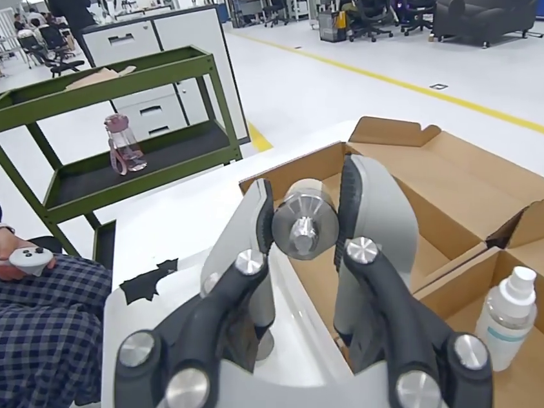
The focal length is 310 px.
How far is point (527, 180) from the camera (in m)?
0.516
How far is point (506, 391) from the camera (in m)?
0.281
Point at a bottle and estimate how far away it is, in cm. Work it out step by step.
Position in the image: (507, 319)
Edge pixels: (482, 309), (532, 327)
Size in pixels = sqrt((532 - 482)**2 + (327 - 309)**2) = 53 px
Actual size ~ 4.2 cm
Distance = focal length * actual size / size in pixels = 310 * 4.2 / 53 = 24.6 cm
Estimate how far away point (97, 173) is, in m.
1.198
